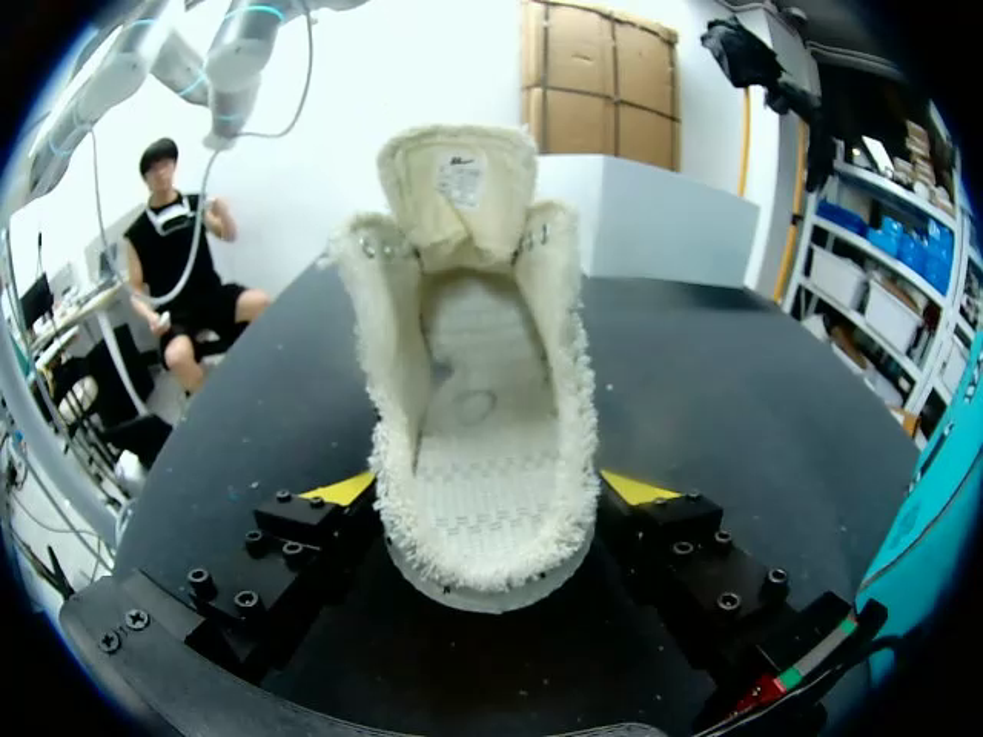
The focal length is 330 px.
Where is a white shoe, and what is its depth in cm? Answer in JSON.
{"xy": [463, 283], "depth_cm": 16.4}
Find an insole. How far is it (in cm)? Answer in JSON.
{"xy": [486, 461], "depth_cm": 11.9}
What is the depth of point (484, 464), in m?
0.117
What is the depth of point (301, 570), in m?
0.053
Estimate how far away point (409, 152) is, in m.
0.116
